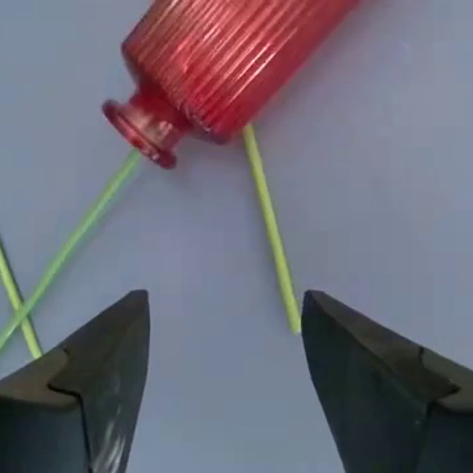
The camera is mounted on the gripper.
Input: Is the gripper lined up with the green stem seen at x=281, y=267 to within 0.02 m?
Output: No.
Input: Along the approach axis, how far is the green stem seen at x=281, y=267 ahead of the jaws? Measure in meters.
Output: 0.063 m.
